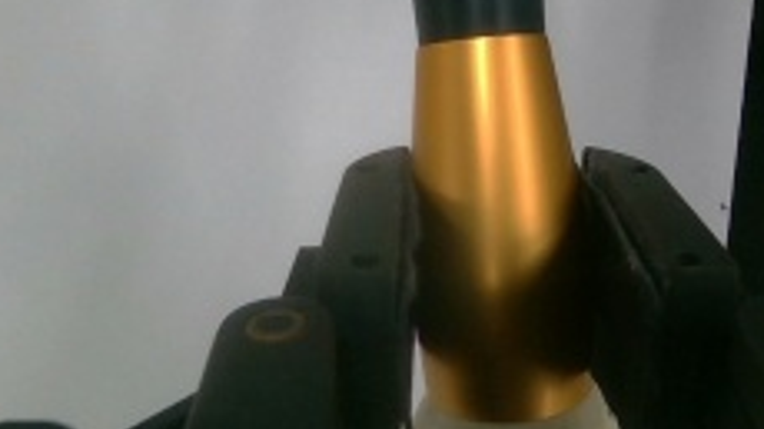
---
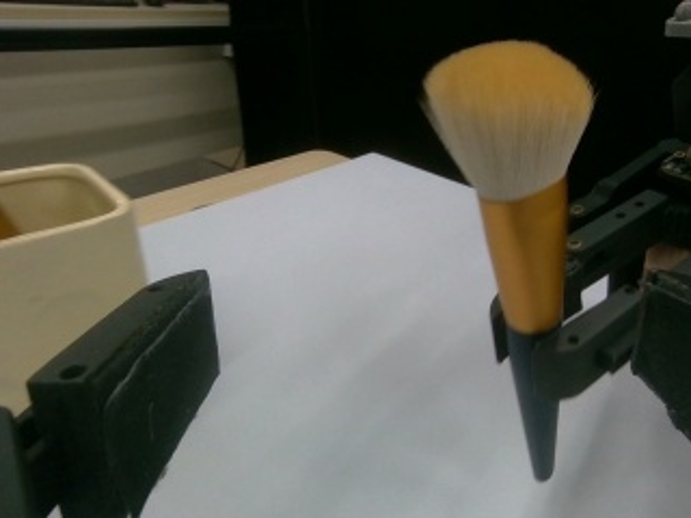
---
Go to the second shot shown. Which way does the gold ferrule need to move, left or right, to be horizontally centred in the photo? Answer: Left
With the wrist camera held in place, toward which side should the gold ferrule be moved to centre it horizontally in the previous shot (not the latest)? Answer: Left
